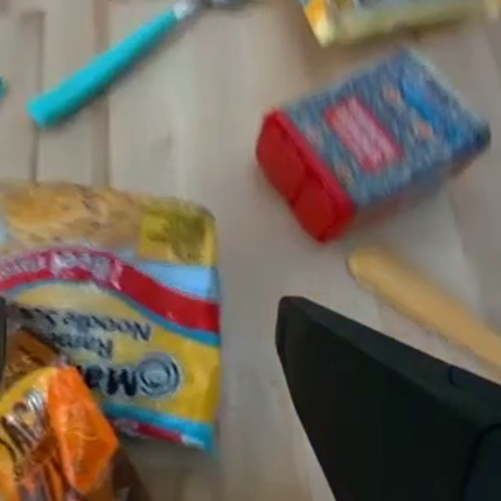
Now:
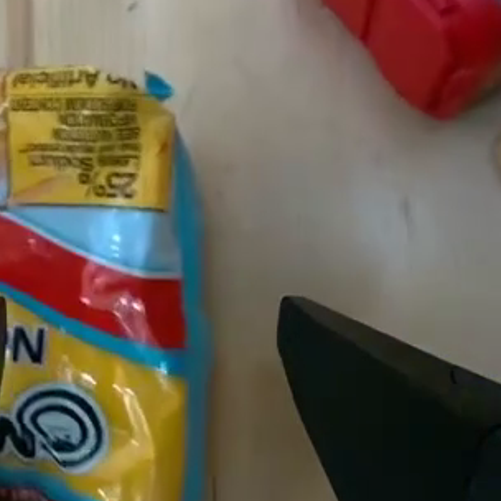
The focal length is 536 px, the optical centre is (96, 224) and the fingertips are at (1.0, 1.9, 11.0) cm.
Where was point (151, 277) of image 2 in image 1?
[208, 301]
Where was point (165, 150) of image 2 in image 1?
[215, 242]
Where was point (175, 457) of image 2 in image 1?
[216, 389]
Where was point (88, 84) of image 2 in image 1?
[183, 207]
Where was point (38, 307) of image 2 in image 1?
[148, 312]
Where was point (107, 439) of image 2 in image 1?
[182, 380]
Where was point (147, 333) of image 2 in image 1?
[204, 328]
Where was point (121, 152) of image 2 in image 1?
[195, 240]
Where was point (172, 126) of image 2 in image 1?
[216, 231]
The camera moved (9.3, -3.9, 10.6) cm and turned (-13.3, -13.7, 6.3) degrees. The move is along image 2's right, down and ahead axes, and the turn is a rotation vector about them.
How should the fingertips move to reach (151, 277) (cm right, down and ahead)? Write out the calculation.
In image 1: (208, 301)
Lens distortion: small
Without the rotation = (208, 301) rotated by (13.3, 13.7, -6.3) degrees = (353, 155)
Disparity in x = 353 - 151 = 202 px
Pixels from centre = 353 - 96 = 257 px
Depth = (focal length · move right - pixels from centre · move ahead) / disparity = (536 · 9.3 - 257 · 10.6) / 202 = (4984.8 - 2724.2) / 202 = 2260.6 / 202 = 11.2 cm
Right of the camera = (x - centre x) · depth / focal length = (151 - 96) · 11.2 / 536 = 1.1 cm
Down from the camera = (y - centre y) · depth / focal length = (277 - 224) · 11.2 / 536 = 1.1 cm
From the fingertips = (right, down, depth) - fingertips = (1.1, 1.1, 11.2) - (1.0, 1.9, 11.0) = (0.1, -0.8, 0.2) cm
Between the fingers? maybe
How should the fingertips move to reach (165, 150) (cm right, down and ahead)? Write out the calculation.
In image 1: (215, 242)
Lens distortion: small
Without the rotation = (215, 242) rotated by (13.3, 13.7, -6.3) degrees = (359, 89)
Disparity in x = 359 - 165 = 194 px
Pixels from centre = 359 - 96 = 263 px
Depth = (focal length · move right - pixels from centre · move ahead) / disparity = (536 · 9.3 - 263 · 10.6) / 194 = (4984.8 - 2787.8) / 194 = 2197 / 194 = 11.3 cm
Right of the camera = (x - centre x) · depth / focal length = (165 - 96) · 11.3 / 536 = 1.5 cm
Down from the camera = (y - centre y) · depth / focal length = (150 - 224) · 11.3 / 536 = -1.6 cm
From the fingertips = (right, down, depth) - fingertips = (1.5, -1.6, 11.3) - (1.0, 1.9, 11.0) = (0.5, -3.5, 0.3) cm
Between the fingers? no
